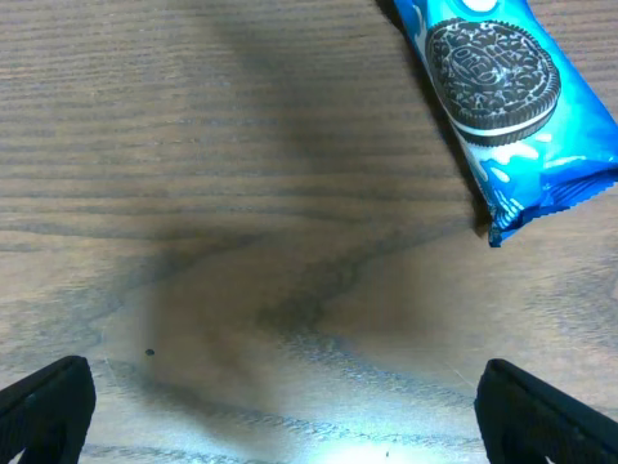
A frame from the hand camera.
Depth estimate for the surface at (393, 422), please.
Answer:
15.6 centimetres
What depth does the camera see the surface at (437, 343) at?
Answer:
16.0 centimetres
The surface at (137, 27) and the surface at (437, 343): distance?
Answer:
17.9 centimetres
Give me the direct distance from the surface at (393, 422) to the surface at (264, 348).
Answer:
5.4 centimetres
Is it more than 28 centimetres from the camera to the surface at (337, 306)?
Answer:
no
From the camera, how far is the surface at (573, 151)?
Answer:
13.3 centimetres
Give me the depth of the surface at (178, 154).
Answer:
16.8 centimetres
